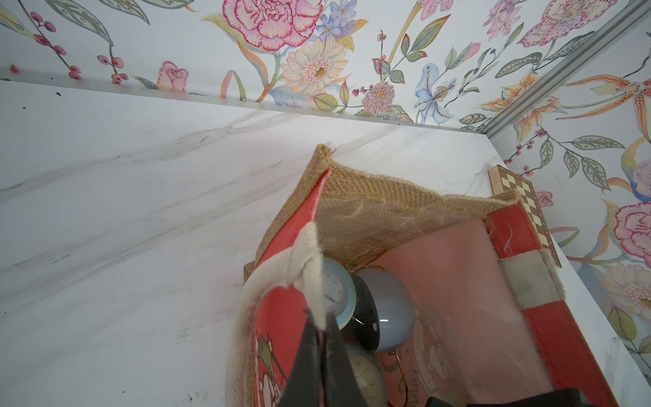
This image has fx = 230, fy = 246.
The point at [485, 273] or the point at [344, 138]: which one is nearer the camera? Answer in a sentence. The nearer one is the point at [485, 273].
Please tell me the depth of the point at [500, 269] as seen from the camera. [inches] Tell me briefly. 7.0 inches.
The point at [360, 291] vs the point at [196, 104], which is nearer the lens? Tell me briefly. Looks like the point at [360, 291].
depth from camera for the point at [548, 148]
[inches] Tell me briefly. Looks like 25.6 inches.
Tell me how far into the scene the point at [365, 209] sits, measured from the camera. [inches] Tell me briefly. Roughly 6.1 inches.
